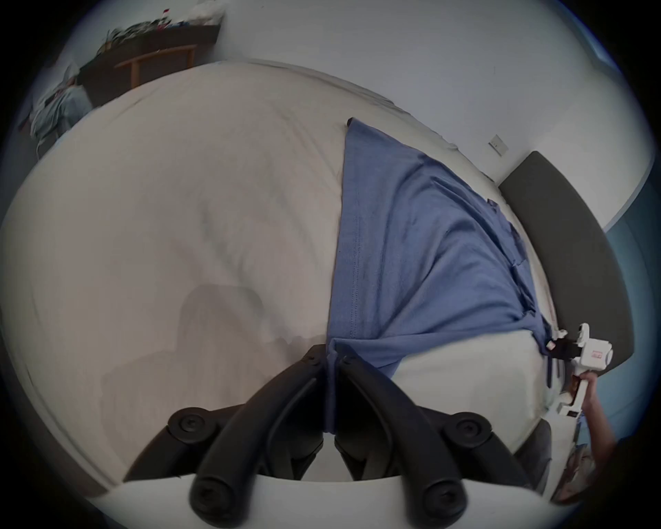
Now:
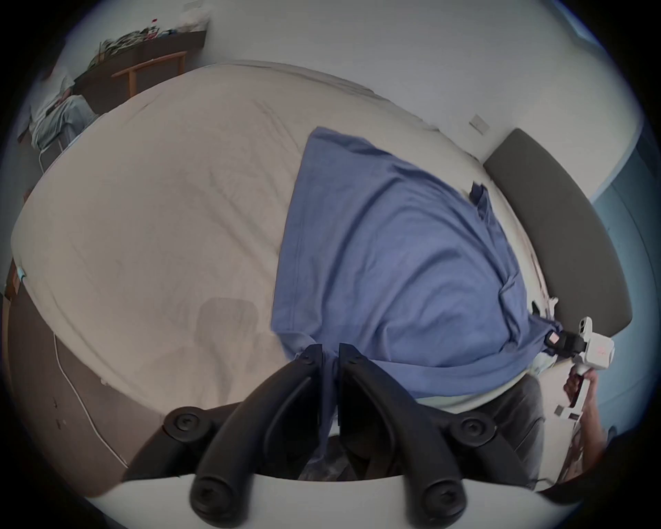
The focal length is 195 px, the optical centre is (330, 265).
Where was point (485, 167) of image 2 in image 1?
[501, 190]
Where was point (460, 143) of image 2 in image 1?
[477, 163]
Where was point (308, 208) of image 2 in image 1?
[362, 284]
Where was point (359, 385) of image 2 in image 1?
on the gripper
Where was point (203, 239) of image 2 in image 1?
[196, 352]
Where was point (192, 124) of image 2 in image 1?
[187, 123]
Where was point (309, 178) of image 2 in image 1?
[357, 227]
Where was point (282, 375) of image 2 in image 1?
on the gripper
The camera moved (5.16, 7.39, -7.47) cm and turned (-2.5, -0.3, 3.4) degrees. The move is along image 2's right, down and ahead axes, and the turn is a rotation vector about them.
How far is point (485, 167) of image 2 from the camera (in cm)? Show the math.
Match in image 1: (501, 190)
Lens distortion: too large to triangulate
Depth by eye ≈ 110.5 cm
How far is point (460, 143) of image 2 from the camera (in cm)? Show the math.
Match in image 1: (477, 163)
Lens distortion: too large to triangulate
Depth by eye ≈ 108.5 cm
